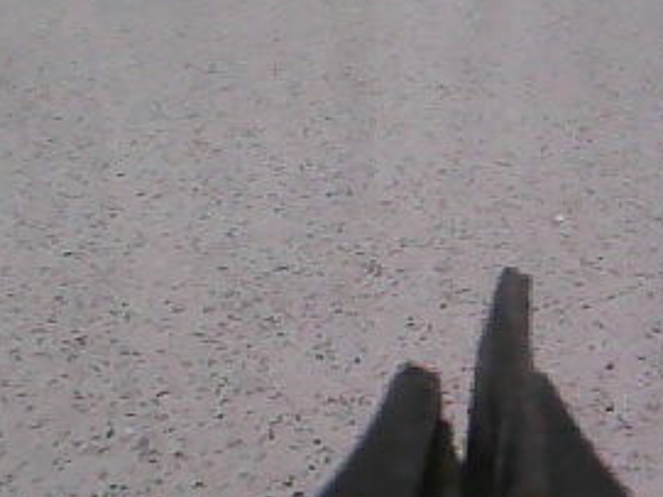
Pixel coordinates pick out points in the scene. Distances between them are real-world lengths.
| point (37,128)–point (267,224) distance | 6 inches. |
| closer one (point (593,246), point (382,427)) | Point (382,427). |
| point (299,358) z distance from camera | 13 inches. |
| point (37,128) vs point (267,224) nearer camera | Point (267,224). |
| camera depth of point (125,233) | 16 inches. |
